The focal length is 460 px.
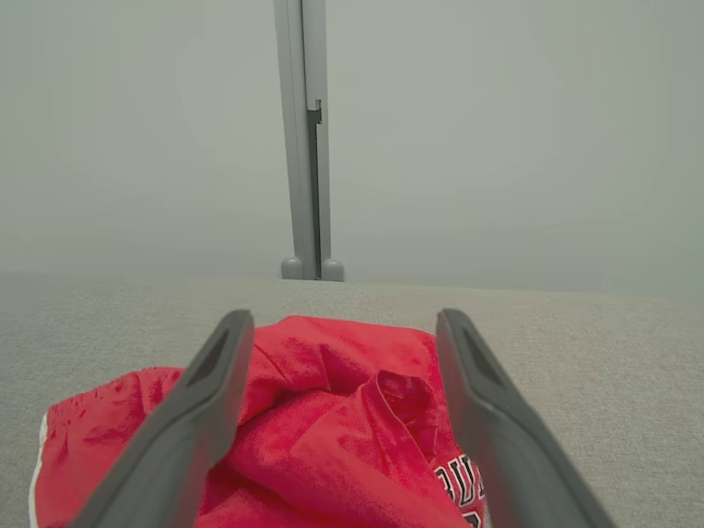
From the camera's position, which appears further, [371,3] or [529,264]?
[529,264]

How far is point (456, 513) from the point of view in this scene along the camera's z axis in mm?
177

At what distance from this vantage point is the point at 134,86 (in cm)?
70.3

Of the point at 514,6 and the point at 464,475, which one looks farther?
the point at 514,6

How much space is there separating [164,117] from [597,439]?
0.717 m

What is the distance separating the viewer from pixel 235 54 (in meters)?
0.670

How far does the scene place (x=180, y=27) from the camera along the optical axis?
2.168 ft

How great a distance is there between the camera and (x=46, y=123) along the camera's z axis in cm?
74.1

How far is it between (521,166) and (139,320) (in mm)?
573

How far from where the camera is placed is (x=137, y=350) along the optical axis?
0.348m

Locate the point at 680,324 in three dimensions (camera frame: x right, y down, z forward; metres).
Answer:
(0.291, 0.054, 0.409)

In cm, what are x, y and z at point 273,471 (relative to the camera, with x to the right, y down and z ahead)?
(-3.3, 8.6, 18.4)

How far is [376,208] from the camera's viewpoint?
758 millimetres

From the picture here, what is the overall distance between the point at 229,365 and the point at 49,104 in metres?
0.845

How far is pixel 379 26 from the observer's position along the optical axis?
637 mm

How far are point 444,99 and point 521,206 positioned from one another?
8.11 inches

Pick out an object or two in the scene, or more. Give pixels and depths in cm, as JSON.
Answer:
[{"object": "table", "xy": [667, 393], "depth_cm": 31.9}, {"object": "post", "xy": [301, 98], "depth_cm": 69.4}, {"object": "red shorts", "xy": [318, 455], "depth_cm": 17.9}]

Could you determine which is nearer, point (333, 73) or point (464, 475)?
point (464, 475)
